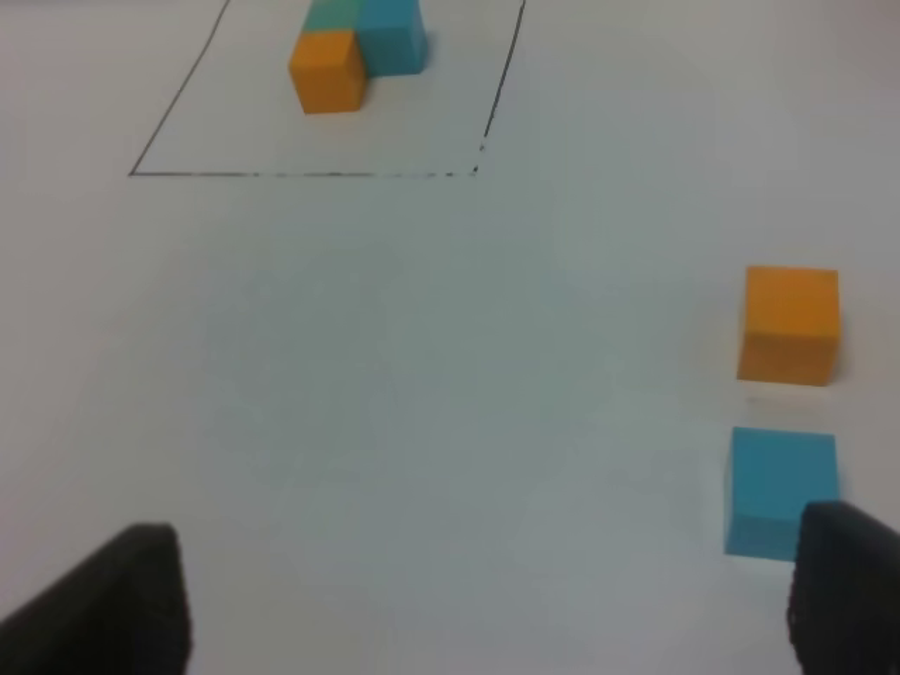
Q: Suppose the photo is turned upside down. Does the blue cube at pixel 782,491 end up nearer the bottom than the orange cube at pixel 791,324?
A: no
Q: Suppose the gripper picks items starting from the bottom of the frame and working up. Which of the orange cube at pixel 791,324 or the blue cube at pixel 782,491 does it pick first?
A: the blue cube
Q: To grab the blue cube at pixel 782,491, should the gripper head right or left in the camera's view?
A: right
